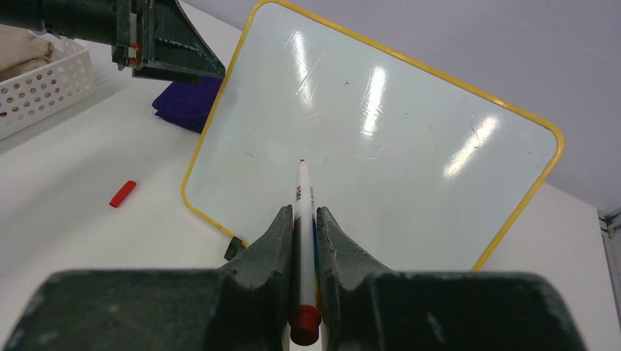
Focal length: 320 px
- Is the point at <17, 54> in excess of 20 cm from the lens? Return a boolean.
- True
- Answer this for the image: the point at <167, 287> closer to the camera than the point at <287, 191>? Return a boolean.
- True
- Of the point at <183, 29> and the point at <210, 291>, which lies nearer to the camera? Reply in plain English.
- Going with the point at <210, 291>.
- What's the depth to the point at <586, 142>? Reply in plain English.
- Estimated at 59.3 cm.
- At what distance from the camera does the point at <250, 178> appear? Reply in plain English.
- It's 38.3 cm away.
